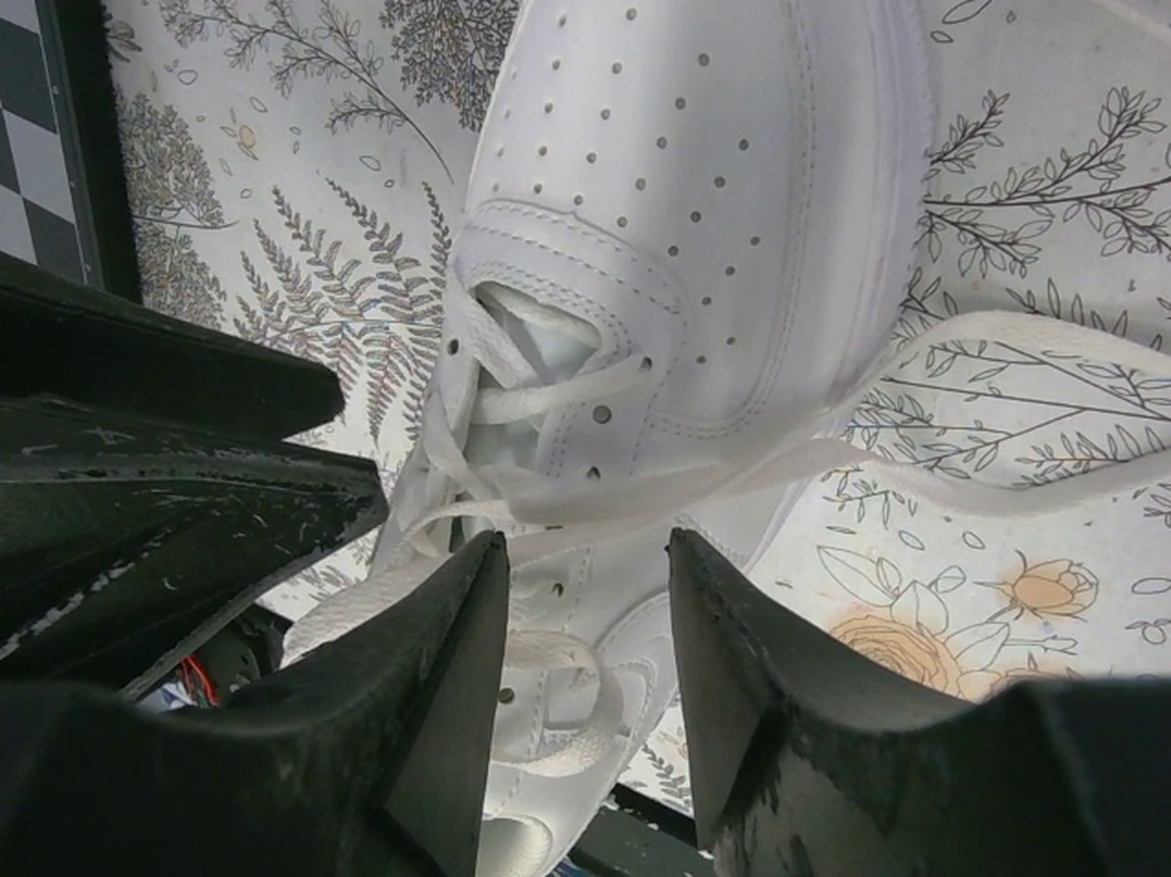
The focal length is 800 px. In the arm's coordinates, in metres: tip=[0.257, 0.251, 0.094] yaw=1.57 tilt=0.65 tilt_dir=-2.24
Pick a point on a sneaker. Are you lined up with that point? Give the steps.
Sneaker: pixel (683, 248)
Spot straight below the gripper: (625, 506)
Offset right in the picture ≈ 0.003 m
Offset up in the picture ≈ 0.049 m
Picture right, in the arm's axes = (cos(yaw), sin(yaw)) = (cos(1.57), sin(1.57)) = (0.001, 1.000)
Picture up, in the arm's axes = (-sin(yaw), cos(yaw)) = (-1.000, 0.001)
Move = offset right × picture right + offset up × picture up = 0.003 × (0.001, 1.000) + 0.049 × (-1.000, 0.001) = (-0.049, 0.003) m
Goal = tip + move = (0.257, 0.251) + (-0.049, 0.003) = (0.208, 0.254) m
Length of the move = √((-0.049)² + 0.003²) = 0.049 m
Lined up (within 0.02 m)? 0.049 ≥ 0.02, so no
